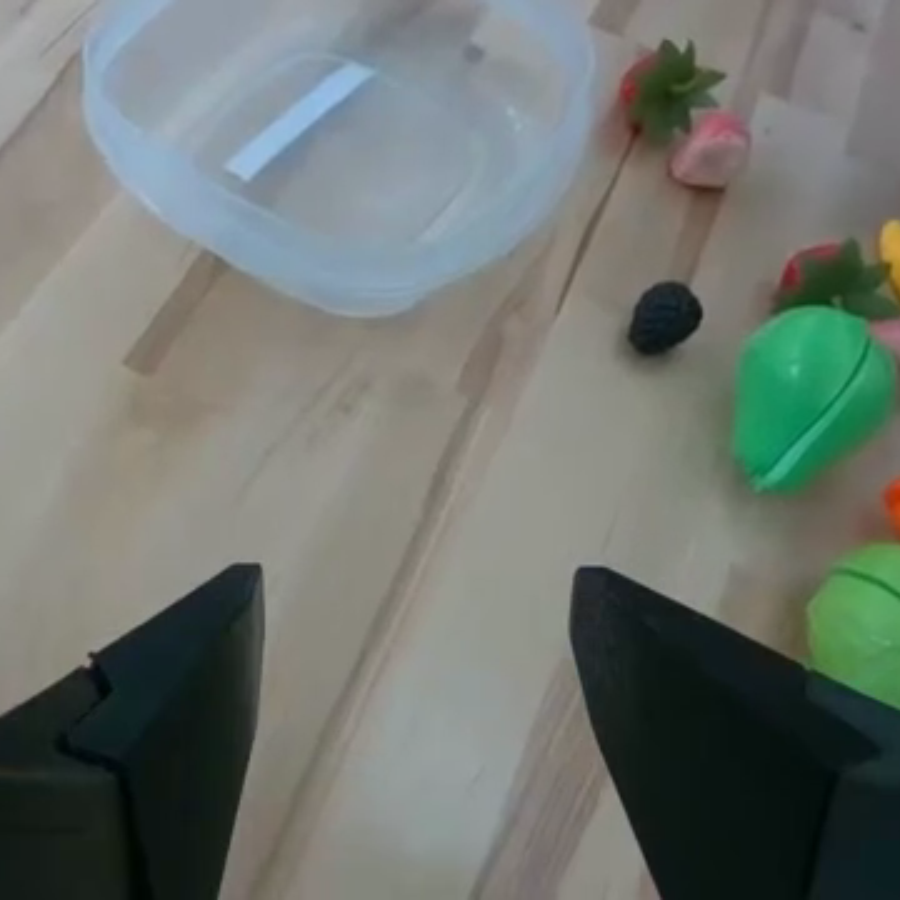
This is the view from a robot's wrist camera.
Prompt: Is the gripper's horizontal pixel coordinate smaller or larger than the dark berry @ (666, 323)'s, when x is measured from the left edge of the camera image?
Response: smaller

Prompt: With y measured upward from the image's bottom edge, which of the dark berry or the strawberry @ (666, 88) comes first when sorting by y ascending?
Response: the dark berry

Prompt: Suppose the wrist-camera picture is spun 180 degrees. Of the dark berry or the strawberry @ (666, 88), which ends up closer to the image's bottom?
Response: the strawberry

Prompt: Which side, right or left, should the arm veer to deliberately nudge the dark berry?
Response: right

